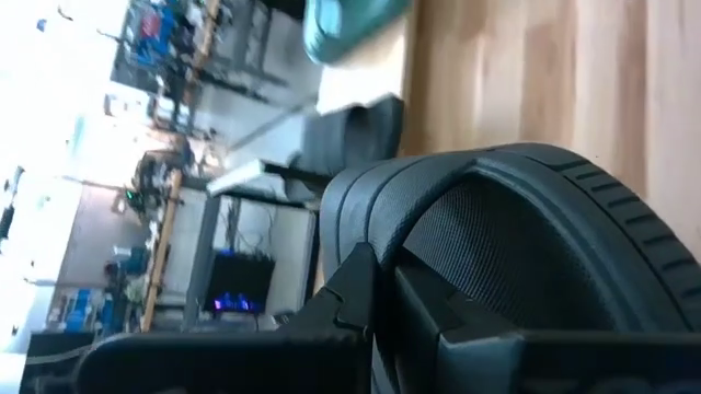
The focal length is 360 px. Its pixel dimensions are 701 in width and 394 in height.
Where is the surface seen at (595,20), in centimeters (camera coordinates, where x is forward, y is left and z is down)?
(26.9, -18.6, -13.8)

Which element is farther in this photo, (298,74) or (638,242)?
(298,74)

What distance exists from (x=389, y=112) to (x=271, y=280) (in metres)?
2.965

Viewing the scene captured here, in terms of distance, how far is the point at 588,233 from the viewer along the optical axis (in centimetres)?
7.9

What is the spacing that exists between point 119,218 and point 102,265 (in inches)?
20.11

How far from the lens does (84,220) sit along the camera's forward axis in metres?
3.590

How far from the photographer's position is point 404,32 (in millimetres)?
403

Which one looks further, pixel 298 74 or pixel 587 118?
pixel 298 74

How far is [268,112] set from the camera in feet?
13.131

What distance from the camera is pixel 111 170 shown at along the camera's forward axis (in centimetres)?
369.5

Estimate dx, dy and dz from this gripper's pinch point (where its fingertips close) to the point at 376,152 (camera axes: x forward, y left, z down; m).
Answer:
(0.235, -0.012, -0.065)

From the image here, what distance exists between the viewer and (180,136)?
3.897 meters

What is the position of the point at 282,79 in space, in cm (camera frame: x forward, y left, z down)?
(381.9, 76.5, -130.5)

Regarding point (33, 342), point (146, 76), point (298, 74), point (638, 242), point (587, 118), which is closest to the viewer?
point (638, 242)

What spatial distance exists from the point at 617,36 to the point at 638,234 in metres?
0.251

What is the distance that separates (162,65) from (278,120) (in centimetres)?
145.9

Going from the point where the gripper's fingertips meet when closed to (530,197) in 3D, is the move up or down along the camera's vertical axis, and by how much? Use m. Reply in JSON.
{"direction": "up", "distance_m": 0.020}

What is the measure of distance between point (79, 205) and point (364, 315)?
4.497 m

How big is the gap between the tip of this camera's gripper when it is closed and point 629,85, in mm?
243

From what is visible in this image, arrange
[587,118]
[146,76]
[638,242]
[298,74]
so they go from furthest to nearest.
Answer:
[146,76]
[298,74]
[587,118]
[638,242]

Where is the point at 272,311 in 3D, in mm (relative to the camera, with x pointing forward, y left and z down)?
(2865, 653, 899)

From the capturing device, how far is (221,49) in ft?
12.021

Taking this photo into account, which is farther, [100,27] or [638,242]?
[100,27]

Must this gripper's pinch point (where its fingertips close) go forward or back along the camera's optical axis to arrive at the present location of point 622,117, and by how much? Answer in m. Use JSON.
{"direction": "forward", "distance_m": 0.131}

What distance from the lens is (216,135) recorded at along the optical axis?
4043 millimetres

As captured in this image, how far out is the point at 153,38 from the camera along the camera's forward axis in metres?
3.731

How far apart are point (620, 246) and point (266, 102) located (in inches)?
170.14
